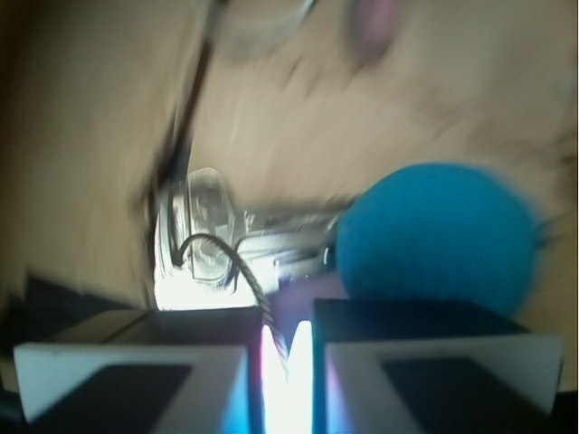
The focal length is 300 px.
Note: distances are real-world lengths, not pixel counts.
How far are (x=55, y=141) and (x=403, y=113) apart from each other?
105 millimetres

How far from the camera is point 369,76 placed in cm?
7.6

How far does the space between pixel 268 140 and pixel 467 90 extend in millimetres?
53

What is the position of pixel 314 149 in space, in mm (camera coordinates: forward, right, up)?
(80, 10, 19)

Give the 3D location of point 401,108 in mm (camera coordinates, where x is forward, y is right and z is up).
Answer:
(75, 32, 29)

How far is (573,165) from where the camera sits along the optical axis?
2.67 inches

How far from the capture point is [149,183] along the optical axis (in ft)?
0.284

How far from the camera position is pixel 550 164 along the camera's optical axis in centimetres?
6.9

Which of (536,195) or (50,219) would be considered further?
(50,219)

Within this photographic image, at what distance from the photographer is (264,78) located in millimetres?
80

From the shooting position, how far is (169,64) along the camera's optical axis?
0.084 m

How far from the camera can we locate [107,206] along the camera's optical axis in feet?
0.292

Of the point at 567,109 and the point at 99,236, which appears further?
the point at 99,236

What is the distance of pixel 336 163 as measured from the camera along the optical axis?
7.9 cm

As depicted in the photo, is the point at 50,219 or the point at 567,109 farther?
the point at 50,219

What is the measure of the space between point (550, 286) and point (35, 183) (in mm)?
155

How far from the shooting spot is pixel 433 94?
7.4 centimetres

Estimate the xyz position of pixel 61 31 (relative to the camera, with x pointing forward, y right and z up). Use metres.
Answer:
(0.090, -0.071, 0.063)

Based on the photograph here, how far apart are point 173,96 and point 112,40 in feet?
0.094

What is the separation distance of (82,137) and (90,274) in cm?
4.3

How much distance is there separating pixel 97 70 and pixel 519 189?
0.124 metres
